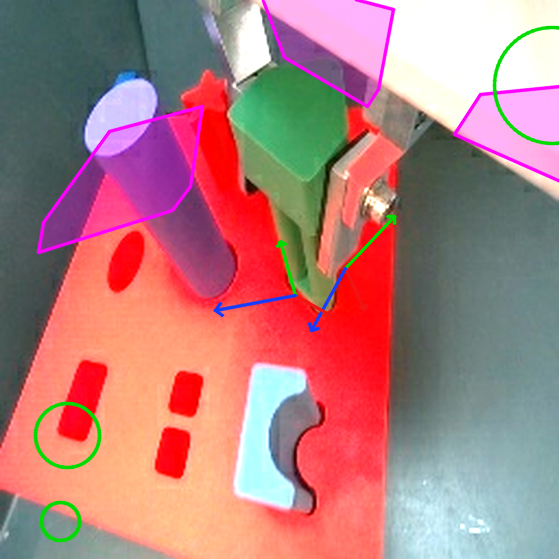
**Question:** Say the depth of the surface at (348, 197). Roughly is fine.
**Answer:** 4 inches

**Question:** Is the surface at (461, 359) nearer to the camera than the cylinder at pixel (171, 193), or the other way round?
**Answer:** The cylinder at pixel (171, 193)

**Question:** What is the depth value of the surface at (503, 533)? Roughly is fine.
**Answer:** 7 inches

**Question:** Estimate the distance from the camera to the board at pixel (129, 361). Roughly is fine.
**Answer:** 9 inches

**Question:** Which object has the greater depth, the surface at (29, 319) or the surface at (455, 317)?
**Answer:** The surface at (29, 319)

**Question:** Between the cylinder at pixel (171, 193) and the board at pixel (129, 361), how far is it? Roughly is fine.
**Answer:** 4 inches

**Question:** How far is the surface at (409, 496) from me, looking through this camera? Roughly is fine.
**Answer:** 8 inches

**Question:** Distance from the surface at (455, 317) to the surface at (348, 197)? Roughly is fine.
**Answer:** 6 inches

